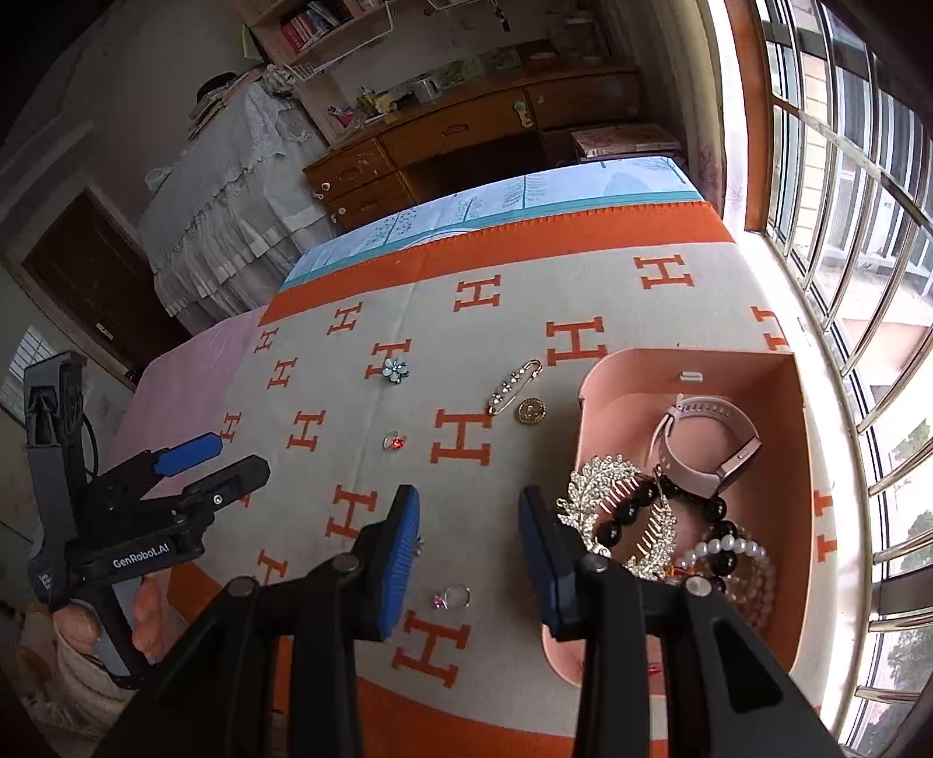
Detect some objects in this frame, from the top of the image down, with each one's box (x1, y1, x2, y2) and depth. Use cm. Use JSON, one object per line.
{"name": "brown wooden desk", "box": [304, 65, 644, 230], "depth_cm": 82.4}
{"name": "pink smartwatch", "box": [651, 394, 761, 499], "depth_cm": 14.6}
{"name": "round gold brooch", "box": [516, 397, 546, 425], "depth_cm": 24.2}
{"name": "silver ring", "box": [383, 430, 407, 451], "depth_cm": 27.6}
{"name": "silver ring", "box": [433, 584, 471, 610], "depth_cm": 19.7}

